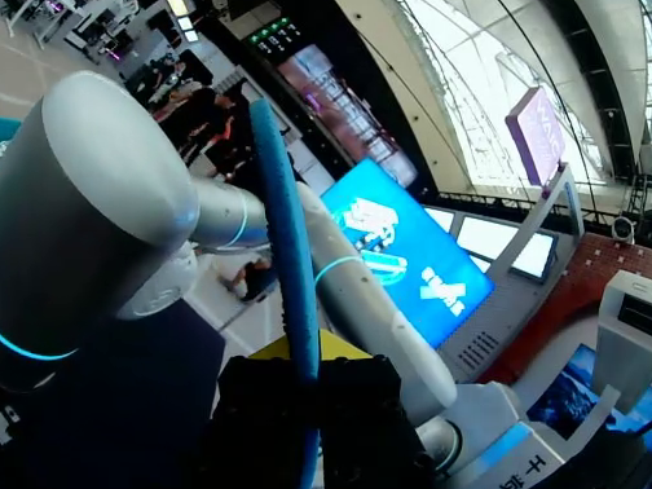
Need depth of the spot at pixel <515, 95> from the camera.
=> Its depth is about 3.29 meters.
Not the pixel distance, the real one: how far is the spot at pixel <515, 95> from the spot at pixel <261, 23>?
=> 6.04 meters or so.
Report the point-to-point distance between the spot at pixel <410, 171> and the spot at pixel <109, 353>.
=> approx 6.59 meters
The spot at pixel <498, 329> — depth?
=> The depth is 2.21 meters.
